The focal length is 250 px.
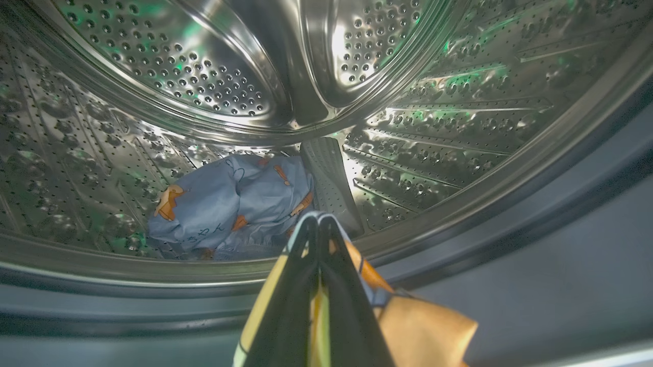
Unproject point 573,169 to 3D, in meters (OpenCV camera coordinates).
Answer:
(0.107, -0.013, 0.105)

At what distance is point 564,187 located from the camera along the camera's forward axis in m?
0.108

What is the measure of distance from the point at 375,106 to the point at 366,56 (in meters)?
0.071

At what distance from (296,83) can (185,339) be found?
32.2 cm

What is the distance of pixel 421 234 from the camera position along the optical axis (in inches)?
6.69

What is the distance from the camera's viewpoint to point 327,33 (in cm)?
31.4

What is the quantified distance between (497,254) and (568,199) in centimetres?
4.2

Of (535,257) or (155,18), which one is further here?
(155,18)

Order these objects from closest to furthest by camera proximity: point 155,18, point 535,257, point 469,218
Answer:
point 535,257 → point 469,218 → point 155,18

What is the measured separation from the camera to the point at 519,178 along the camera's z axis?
0.127 meters

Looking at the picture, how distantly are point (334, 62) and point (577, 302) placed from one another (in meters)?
0.352

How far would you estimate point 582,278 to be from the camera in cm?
10.4

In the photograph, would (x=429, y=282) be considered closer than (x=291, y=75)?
Yes

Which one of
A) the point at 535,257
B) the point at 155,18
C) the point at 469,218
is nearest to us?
the point at 535,257

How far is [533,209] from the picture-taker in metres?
0.120

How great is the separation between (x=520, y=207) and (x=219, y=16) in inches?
14.10

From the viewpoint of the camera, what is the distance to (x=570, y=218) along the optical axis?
0.109 m

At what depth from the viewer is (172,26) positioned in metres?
0.287

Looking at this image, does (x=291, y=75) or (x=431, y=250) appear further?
(x=291, y=75)

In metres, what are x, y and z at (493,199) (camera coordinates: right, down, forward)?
(0.092, 0.000, 0.138)

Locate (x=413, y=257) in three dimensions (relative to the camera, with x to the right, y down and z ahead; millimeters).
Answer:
(57, 39, 167)

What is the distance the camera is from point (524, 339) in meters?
0.117

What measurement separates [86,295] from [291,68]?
31.7 cm
